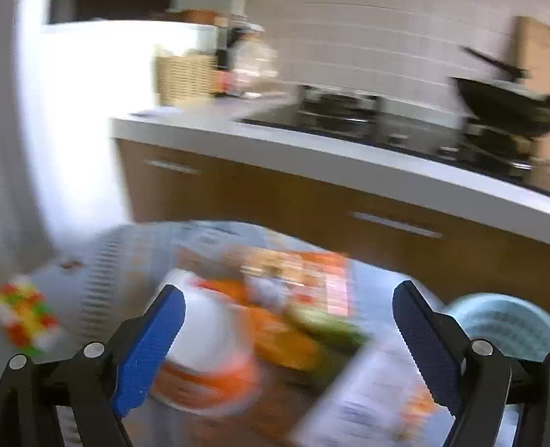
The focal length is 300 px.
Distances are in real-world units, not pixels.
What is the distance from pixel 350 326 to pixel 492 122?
0.538 m

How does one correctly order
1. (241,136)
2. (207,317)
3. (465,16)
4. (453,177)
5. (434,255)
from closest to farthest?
(207,317), (453,177), (434,255), (241,136), (465,16)

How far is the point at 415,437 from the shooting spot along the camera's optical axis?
191 millimetres

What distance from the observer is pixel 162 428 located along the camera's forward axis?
193mm

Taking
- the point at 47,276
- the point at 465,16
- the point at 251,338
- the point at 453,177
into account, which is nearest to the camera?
the point at 251,338

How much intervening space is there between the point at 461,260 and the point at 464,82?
1.199 feet

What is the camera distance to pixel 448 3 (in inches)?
24.51

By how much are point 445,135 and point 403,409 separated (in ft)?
2.069

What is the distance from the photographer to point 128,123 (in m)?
0.632

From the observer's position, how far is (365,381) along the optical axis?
0.198 metres

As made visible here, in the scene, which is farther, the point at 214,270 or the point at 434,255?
the point at 434,255

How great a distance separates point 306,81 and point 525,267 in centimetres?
88.8

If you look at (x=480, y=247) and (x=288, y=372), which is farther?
(x=480, y=247)

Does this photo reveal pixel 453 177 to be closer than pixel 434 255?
Yes

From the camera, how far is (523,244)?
36.5cm

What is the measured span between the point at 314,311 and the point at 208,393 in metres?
0.142

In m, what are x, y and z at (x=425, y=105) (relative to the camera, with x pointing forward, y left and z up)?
(0.822, -0.479, 0.373)

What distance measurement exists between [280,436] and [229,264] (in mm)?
214

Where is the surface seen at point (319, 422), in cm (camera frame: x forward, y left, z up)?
(17.5, -2.9, -14.0)

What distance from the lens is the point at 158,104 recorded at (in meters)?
0.760

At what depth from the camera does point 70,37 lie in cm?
45.1

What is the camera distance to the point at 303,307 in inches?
11.07

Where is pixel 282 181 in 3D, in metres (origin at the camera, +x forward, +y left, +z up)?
(0.524, -0.013, 0.073)
